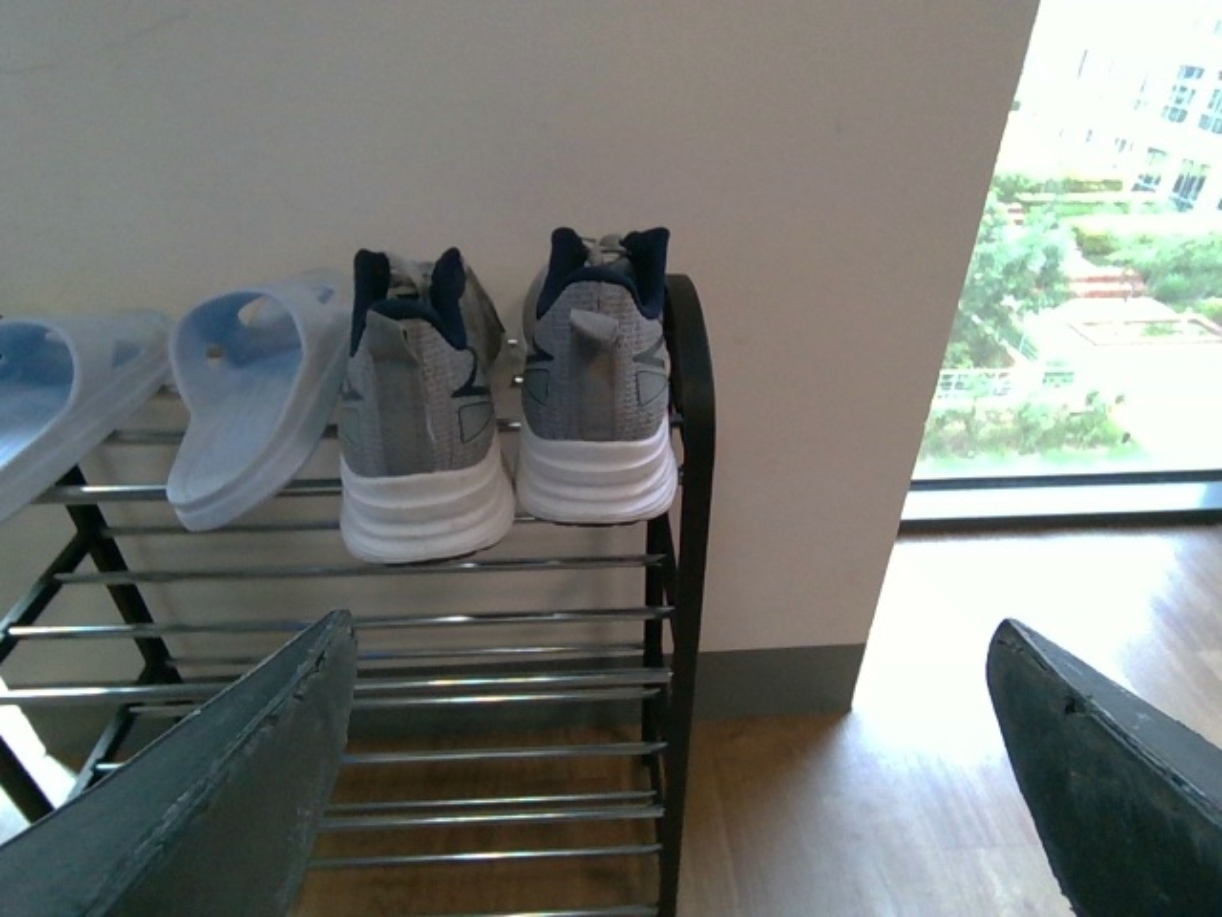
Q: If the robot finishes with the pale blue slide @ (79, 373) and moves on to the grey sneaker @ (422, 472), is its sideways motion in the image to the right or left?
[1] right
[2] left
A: 1
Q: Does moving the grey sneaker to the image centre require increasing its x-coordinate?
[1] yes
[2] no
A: 1
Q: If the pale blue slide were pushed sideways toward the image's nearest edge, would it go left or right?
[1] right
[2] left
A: 2
